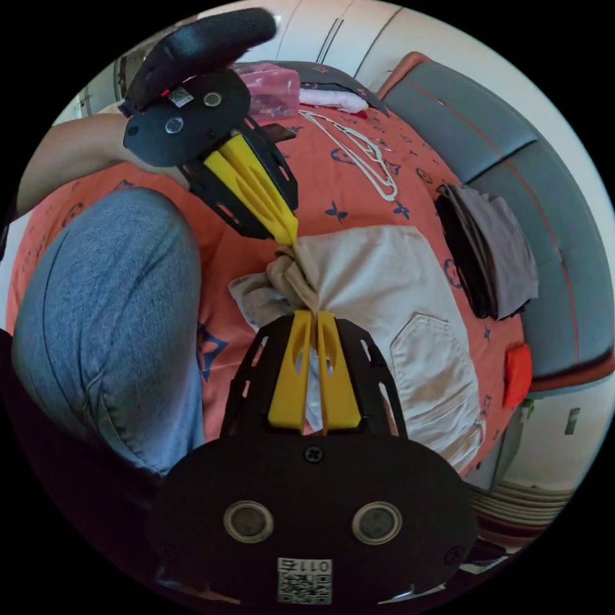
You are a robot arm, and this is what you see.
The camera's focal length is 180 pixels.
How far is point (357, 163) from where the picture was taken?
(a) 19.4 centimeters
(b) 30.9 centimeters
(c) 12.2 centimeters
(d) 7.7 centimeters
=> (b)
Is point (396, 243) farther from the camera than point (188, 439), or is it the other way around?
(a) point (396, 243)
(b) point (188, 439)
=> (a)
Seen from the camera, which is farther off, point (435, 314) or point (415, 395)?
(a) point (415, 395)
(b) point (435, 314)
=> (b)
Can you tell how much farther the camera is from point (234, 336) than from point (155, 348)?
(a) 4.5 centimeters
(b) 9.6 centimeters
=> (b)
